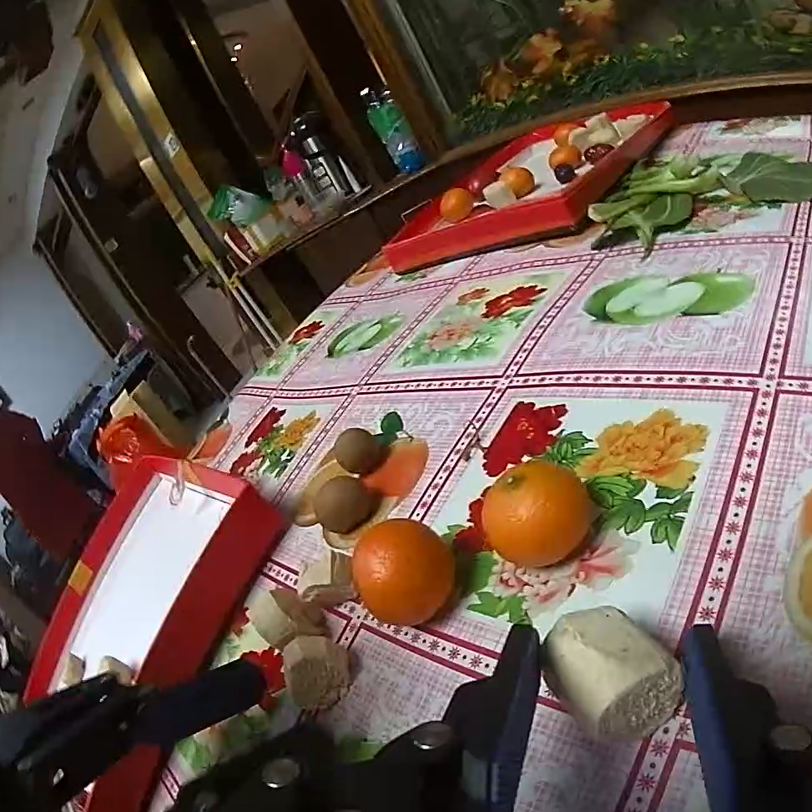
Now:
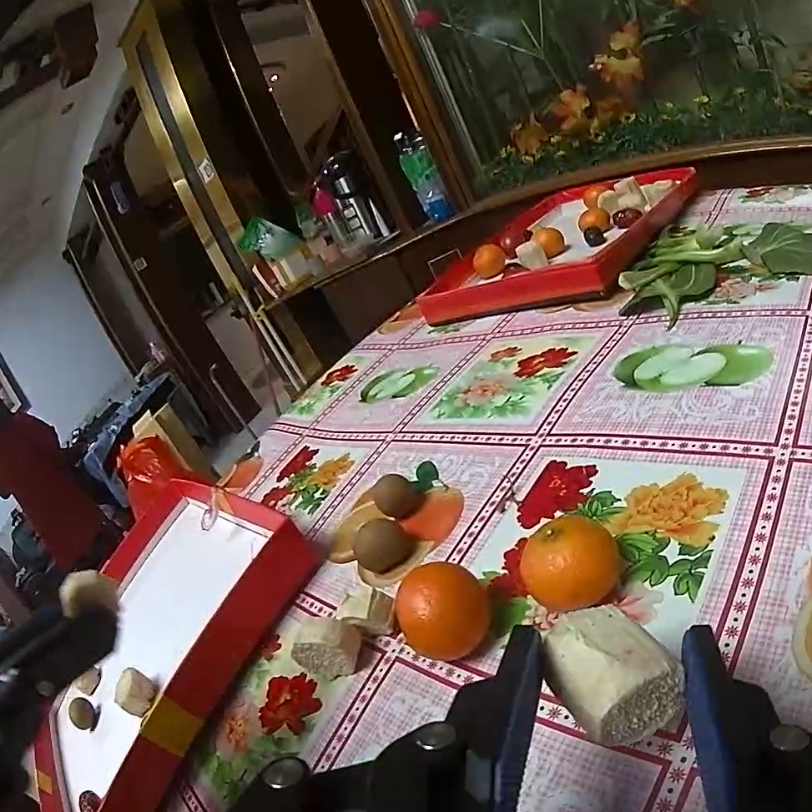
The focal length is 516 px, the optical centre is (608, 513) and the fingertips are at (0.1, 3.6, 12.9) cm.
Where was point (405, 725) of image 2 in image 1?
[372, 699]
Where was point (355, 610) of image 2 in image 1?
[319, 576]
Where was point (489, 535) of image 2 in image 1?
[454, 486]
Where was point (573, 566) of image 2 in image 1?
[538, 515]
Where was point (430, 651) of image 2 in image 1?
[393, 616]
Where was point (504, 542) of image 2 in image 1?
[469, 492]
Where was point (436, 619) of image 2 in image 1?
[397, 582]
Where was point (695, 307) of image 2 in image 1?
[671, 237]
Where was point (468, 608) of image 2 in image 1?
[431, 569]
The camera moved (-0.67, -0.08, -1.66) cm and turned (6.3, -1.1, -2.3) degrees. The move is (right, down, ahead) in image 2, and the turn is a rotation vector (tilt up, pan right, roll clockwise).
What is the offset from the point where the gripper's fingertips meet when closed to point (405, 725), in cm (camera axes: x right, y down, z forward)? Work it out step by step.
Same point in image 1: (372, 699)
Lens distortion: too large to triangulate
Depth by eye ≈ 16.1 cm
Right of the camera ≈ -7.2 cm
Down from the camera ≈ 7.5 cm
Offset = (right, down, depth) − fingertips = (-7.2, 7.5, 16.1) − (0.1, 3.6, 12.9) = (-7.3, 3.9, 3.2) cm
Between the fingers? no
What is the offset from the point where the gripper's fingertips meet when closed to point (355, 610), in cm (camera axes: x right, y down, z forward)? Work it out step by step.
Same point in image 1: (319, 576)
Lens distortion: too large to triangulate
Depth by eye ≈ 18.2 cm
Right of the camera ≈ -9.9 cm
Down from the camera ≈ 3.8 cm
Offset = (right, down, depth) − fingertips = (-9.9, 3.8, 18.2) − (0.1, 3.6, 12.9) = (-10.0, 0.2, 5.3) cm
Between the fingers? no
